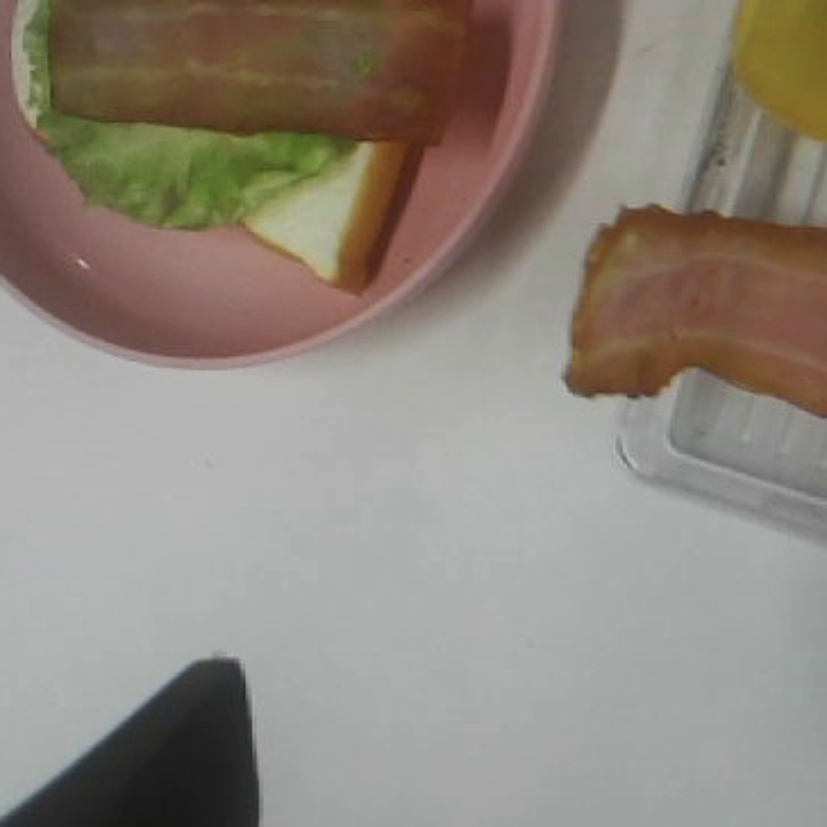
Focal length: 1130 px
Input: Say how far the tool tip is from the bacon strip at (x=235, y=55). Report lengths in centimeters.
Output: 25.4 cm
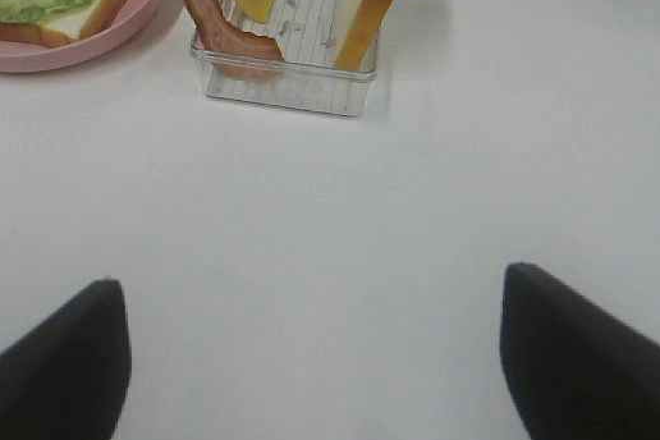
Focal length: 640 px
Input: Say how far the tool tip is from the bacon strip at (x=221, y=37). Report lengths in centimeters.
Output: 36.5 cm
